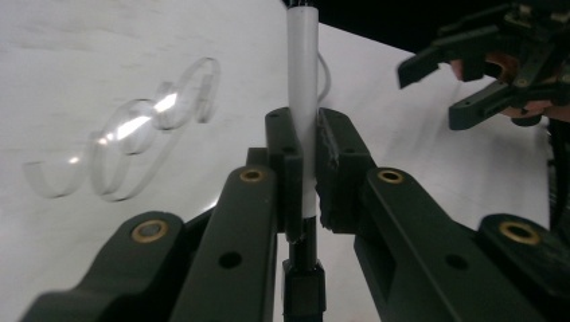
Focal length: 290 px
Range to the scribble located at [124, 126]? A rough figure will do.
18 centimetres
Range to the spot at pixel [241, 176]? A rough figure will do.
8 centimetres
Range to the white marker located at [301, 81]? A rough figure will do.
10 centimetres
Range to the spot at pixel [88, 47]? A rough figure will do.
17 centimetres
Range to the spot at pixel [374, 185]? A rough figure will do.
8 centimetres
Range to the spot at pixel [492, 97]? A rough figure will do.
21 centimetres
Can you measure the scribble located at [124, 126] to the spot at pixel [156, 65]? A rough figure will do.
5 centimetres
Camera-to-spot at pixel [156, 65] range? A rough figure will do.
20 centimetres
